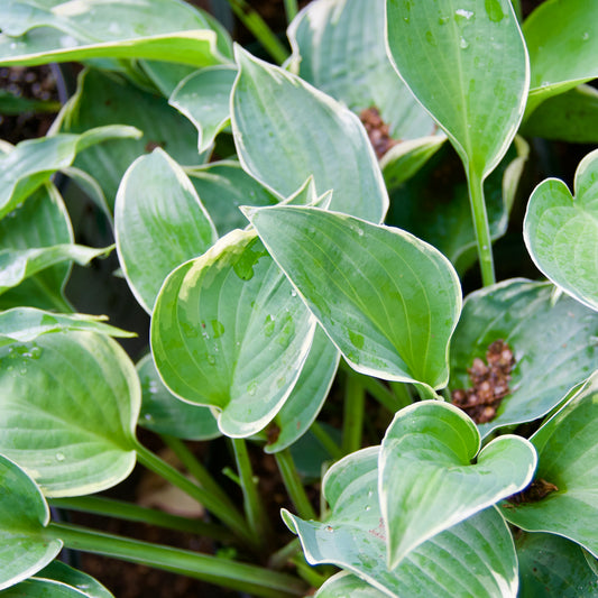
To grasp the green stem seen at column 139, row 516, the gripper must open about 0.006 meters.
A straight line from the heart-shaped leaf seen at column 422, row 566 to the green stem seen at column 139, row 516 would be 0.165 meters long.
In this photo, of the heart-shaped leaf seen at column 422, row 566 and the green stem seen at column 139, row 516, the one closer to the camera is the heart-shaped leaf.
